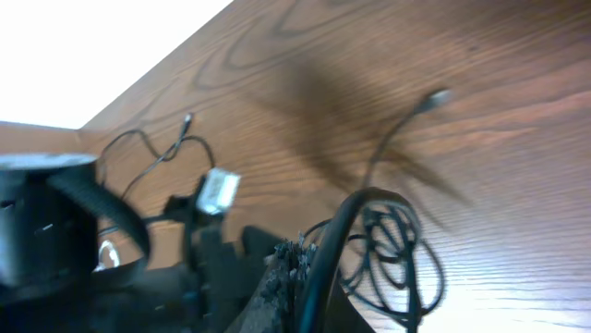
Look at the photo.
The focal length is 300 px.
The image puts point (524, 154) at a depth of 28.0 centimeters.
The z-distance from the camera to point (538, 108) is 27.4 centimeters.
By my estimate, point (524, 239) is 27.8 centimeters from the camera.
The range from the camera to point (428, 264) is 32.5 centimeters.
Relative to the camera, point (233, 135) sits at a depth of 49.6 centimeters.
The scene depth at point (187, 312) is 16.8 centimeters.
